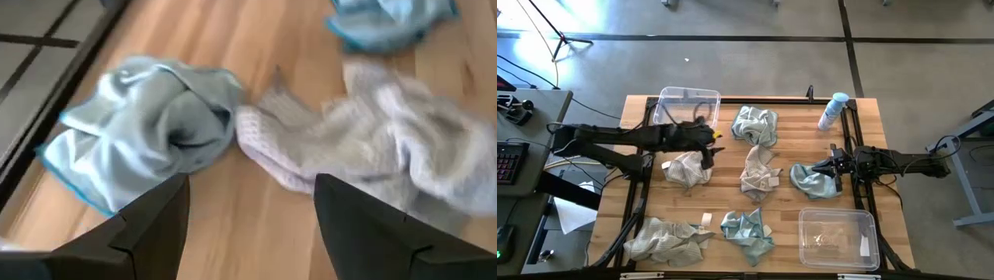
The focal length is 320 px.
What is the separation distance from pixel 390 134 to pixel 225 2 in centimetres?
32.2

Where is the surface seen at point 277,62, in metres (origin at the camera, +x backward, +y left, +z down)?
(-0.397, -0.034, -0.095)

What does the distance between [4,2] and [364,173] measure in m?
2.90

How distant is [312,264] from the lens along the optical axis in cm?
27.1

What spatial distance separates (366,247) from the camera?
0.252 ft

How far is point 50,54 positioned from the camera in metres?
1.81

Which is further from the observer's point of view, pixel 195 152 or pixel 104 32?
pixel 104 32

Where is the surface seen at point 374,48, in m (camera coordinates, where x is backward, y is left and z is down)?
(-0.381, -0.147, -0.106)

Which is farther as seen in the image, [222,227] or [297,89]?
[297,89]

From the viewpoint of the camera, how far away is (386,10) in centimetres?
39.7

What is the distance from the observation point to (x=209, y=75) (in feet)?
1.16

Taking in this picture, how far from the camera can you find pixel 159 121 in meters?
0.28

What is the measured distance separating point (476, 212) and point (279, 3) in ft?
1.16

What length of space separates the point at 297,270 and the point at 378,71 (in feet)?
0.67

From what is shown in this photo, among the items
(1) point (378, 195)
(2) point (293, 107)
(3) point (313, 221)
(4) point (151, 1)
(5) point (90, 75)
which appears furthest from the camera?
(4) point (151, 1)

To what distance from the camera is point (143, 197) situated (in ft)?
0.27

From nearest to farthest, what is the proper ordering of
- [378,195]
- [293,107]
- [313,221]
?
[378,195]
[313,221]
[293,107]

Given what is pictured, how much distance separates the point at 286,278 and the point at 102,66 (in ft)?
1.17

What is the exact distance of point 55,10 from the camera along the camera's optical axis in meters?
2.07

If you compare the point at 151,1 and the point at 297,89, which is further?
the point at 151,1

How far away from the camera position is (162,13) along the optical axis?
0.47m

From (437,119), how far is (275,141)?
0.430 ft

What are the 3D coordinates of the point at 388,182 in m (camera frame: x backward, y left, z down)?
(-0.265, -0.111, 0.034)
